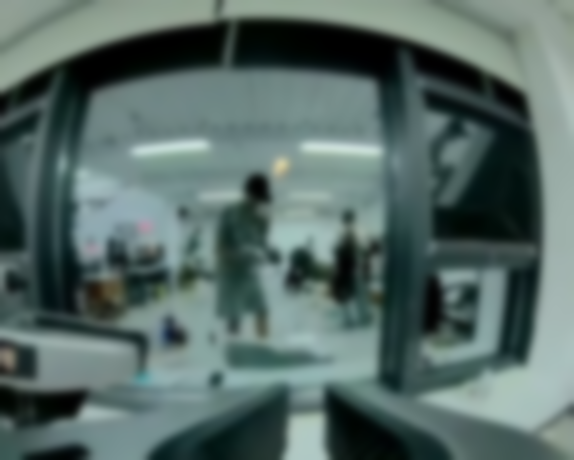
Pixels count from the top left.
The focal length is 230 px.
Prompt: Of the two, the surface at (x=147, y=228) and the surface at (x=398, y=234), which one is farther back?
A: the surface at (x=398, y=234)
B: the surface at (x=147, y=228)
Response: B

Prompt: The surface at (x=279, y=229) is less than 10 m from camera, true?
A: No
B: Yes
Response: B

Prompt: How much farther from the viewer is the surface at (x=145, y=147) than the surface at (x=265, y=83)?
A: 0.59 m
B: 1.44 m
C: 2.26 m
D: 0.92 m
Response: A

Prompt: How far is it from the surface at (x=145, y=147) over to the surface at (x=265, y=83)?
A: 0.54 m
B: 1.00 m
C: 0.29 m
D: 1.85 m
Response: D

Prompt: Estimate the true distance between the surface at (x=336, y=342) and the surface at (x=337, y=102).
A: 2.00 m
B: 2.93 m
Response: B

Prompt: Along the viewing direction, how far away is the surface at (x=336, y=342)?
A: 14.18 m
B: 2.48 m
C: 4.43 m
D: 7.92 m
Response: B

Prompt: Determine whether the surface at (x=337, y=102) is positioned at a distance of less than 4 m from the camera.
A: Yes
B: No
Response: A

